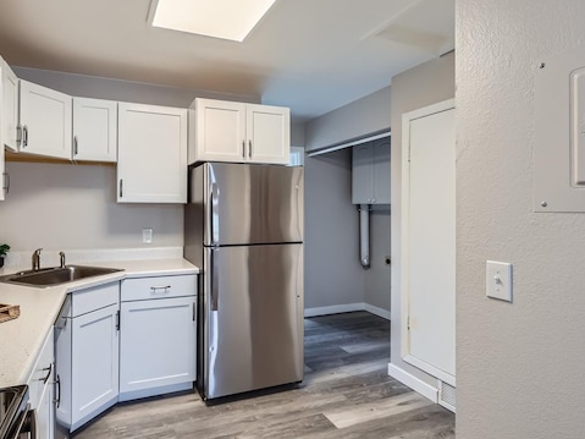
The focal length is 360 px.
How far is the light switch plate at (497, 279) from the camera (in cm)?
109.2
